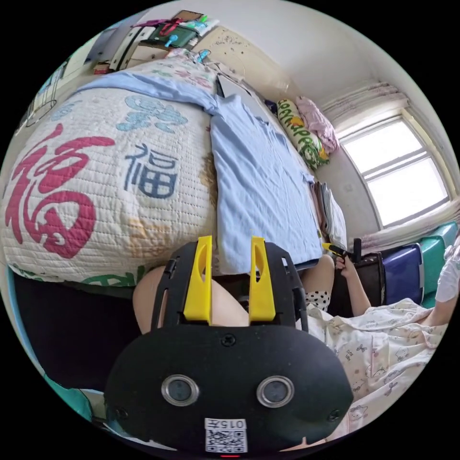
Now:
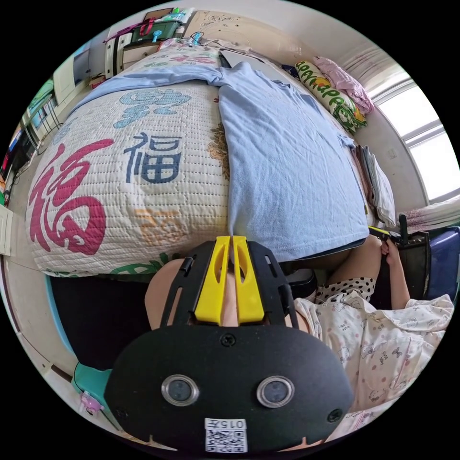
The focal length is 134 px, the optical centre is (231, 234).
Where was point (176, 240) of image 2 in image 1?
[158, 254]
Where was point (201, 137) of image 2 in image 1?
[193, 163]
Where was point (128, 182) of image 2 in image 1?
[125, 189]
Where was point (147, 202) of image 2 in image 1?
[141, 214]
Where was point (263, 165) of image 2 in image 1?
[241, 193]
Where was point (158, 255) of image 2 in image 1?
[136, 267]
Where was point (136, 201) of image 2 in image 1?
[131, 211]
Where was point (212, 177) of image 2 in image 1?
[201, 201]
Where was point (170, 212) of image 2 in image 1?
[162, 226]
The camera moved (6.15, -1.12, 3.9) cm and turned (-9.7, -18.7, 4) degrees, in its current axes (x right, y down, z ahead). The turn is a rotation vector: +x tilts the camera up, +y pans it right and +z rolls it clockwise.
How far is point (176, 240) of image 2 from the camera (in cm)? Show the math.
In image 1: (158, 254)
Lens distortion: too large to triangulate
Estimated depth ≈ 29.5 cm
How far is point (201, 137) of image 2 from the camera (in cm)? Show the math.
In image 1: (193, 163)
Lens distortion: too large to triangulate
Estimated depth ≈ 28.1 cm
